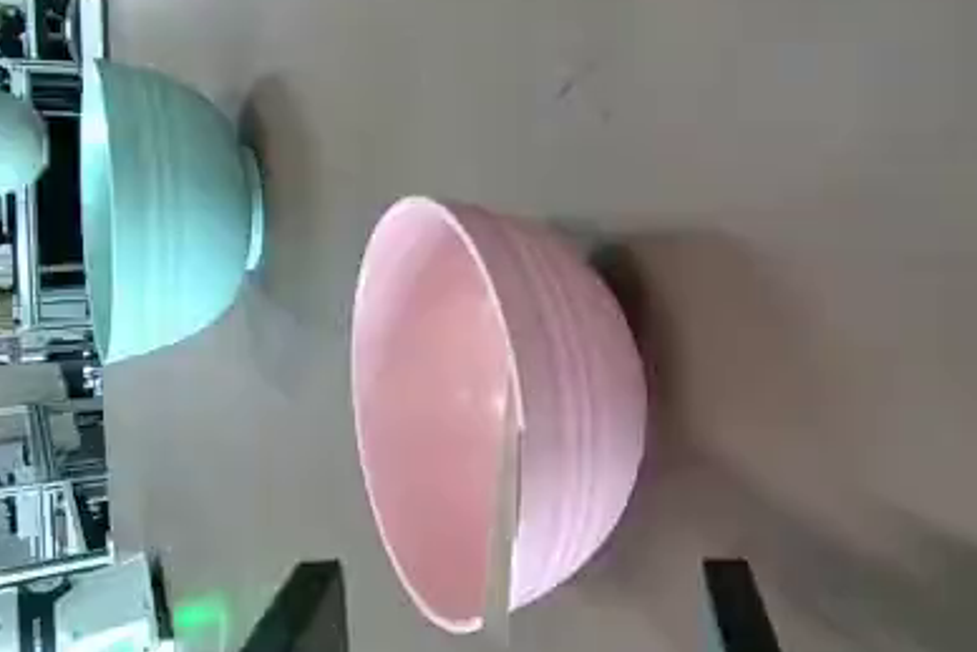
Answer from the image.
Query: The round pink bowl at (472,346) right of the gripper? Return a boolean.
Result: false
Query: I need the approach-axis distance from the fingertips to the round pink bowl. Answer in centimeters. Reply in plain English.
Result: The round pink bowl: 16.6 centimeters.
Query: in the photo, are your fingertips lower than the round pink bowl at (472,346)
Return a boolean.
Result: True.
